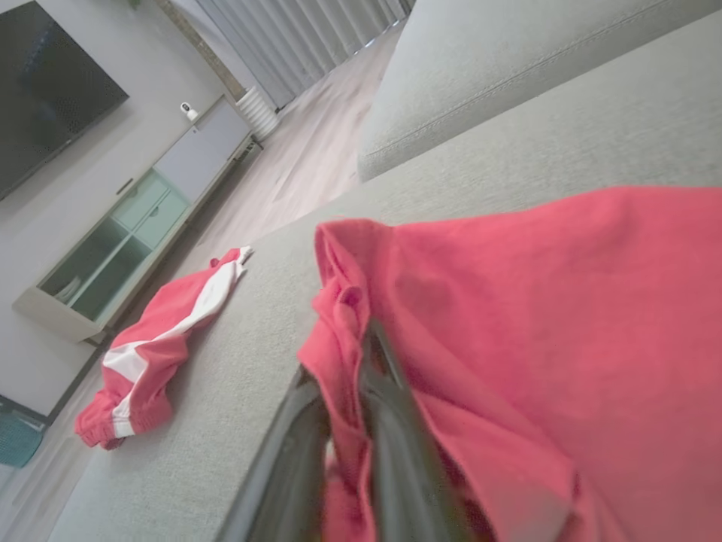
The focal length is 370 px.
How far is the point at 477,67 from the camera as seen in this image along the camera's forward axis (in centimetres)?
48.6

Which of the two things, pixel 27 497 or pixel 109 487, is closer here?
pixel 109 487

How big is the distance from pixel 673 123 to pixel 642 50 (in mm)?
115

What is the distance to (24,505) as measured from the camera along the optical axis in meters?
1.292

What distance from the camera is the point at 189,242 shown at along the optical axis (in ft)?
8.151

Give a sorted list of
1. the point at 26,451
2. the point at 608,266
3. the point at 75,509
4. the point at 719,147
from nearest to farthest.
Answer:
the point at 608,266
the point at 719,147
the point at 75,509
the point at 26,451

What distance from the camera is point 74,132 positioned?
2.159m

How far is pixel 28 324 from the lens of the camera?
5.852ft

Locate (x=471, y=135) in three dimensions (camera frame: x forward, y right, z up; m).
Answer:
(0.321, 0.092, 0.112)

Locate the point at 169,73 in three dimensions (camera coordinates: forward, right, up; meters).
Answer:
(2.941, -1.506, 1.553)

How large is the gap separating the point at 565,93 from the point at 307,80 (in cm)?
392.6

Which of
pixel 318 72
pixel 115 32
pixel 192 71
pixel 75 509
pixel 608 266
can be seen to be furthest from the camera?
pixel 318 72

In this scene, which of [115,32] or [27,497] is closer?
[27,497]

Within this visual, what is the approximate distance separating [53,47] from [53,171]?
776 millimetres

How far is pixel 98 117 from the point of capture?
2303mm

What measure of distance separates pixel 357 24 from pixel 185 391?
371.9cm

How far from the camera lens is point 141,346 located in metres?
0.306

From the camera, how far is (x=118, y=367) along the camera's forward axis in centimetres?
30.7

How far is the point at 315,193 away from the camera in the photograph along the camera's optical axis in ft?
5.314

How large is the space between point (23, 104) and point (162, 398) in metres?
2.586

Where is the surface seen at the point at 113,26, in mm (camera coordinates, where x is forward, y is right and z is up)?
(2652, -1774, 1758)

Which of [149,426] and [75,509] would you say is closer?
[149,426]

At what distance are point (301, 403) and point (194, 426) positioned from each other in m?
0.247
